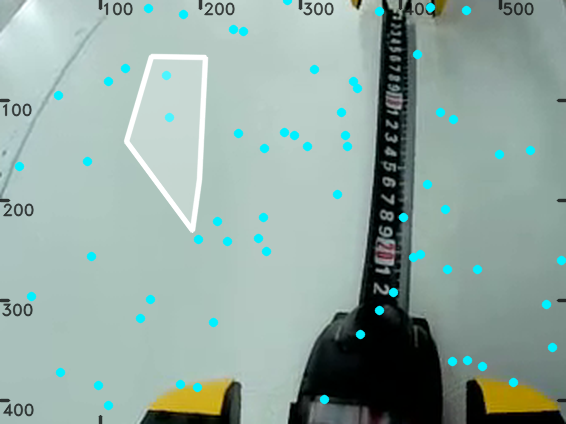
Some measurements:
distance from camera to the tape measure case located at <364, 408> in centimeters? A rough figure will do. ~8cm
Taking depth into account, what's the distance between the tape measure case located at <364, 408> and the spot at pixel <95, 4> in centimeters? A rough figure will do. ~65cm
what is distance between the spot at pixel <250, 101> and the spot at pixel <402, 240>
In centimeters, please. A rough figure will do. ~15cm
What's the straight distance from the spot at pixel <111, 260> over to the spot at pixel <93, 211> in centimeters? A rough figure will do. ~5cm
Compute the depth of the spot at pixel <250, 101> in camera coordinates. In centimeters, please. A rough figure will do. ~26cm
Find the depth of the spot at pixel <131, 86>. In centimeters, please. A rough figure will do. ~31cm
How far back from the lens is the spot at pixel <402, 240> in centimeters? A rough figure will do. ~18cm
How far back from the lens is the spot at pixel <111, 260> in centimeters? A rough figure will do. ~23cm
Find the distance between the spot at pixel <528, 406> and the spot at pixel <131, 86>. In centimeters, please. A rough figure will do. ~37cm
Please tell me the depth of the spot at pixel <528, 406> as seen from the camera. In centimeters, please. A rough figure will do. ~7cm
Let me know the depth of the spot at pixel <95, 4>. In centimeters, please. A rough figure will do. ~46cm
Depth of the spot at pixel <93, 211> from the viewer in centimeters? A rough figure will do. ~25cm
